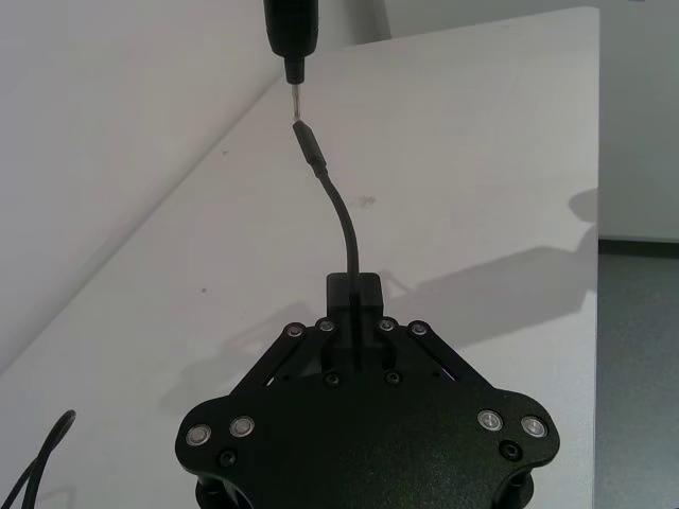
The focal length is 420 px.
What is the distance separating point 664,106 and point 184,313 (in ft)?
3.589

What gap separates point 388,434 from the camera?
10.5cm

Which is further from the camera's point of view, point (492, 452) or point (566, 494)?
point (566, 494)

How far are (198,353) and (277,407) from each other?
280mm

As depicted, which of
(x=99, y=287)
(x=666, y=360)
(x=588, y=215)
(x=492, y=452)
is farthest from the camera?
(x=666, y=360)

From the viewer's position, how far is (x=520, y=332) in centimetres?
29.2

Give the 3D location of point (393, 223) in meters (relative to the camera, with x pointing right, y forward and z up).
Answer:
(0.054, 0.413, 0.033)

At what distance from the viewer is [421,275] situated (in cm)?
35.6

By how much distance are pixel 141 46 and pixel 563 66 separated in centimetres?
55.0

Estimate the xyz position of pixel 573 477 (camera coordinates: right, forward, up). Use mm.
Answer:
(126, 221, -119)

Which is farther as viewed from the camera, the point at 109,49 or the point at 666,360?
the point at 666,360

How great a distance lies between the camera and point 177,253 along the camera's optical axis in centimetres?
48.3

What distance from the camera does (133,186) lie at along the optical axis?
0.565 meters

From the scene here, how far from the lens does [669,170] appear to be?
3.323ft

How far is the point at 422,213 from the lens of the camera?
0.411 m

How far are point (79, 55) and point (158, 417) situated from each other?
422 mm

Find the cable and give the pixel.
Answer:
[345, 227]

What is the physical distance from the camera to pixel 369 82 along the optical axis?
0.675m
